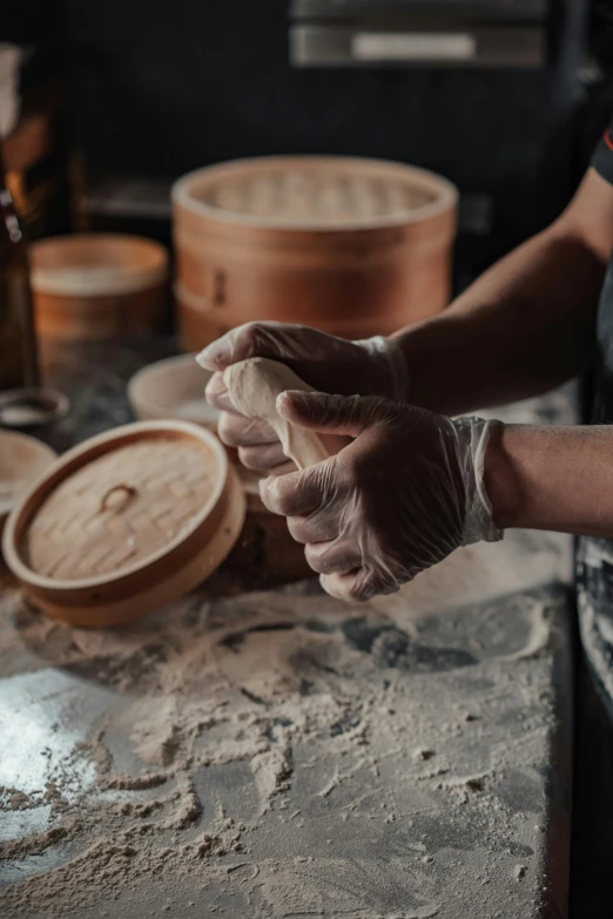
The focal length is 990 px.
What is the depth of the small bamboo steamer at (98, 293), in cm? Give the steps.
Endpoints: (31, 283), (166, 283)
True span ≈ 36.1 cm
Span in pixels = 166 − 31 = 135 px
Distance from the camera = focal length × true span ÷ span in pixels = 990 × 36.1 ÷ 135 = 264.7 cm
